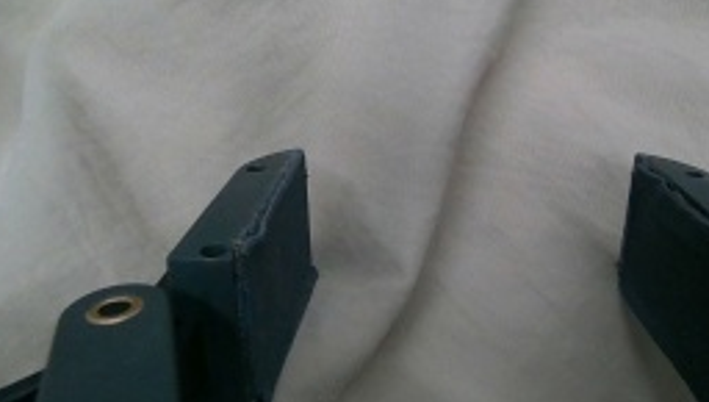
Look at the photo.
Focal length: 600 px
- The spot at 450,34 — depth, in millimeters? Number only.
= 144
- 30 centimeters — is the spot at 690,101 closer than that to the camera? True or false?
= true
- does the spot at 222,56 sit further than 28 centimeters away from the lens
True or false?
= false
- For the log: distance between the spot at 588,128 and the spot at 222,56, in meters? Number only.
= 0.094
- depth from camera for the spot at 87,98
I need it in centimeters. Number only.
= 15.2
